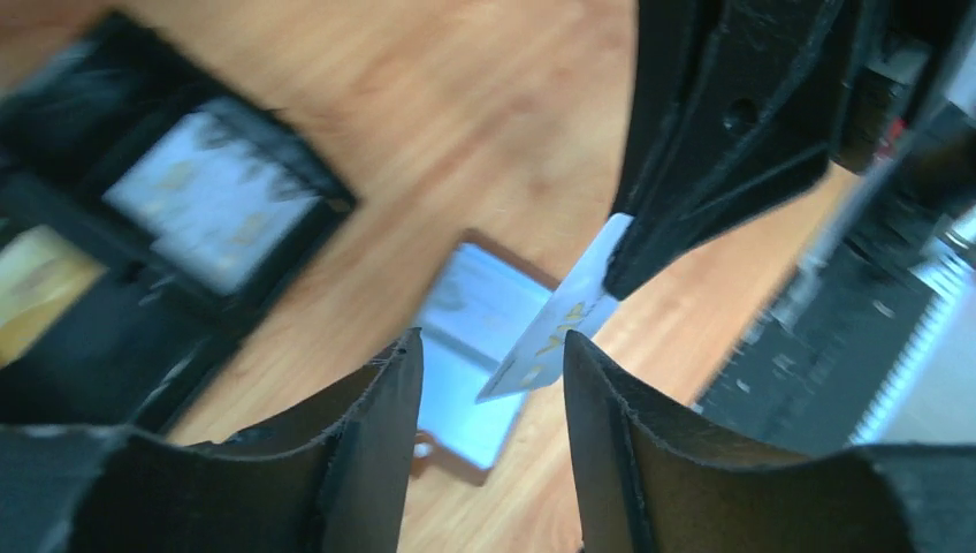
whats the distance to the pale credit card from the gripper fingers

~0.042 m

